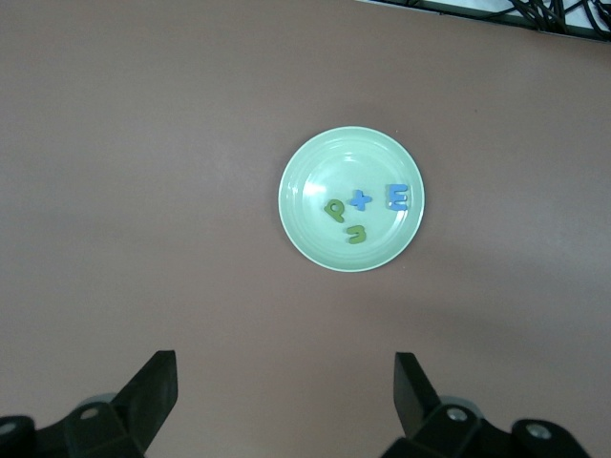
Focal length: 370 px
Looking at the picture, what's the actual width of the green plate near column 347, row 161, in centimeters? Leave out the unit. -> 19.9
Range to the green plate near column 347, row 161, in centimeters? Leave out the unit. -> 52.5
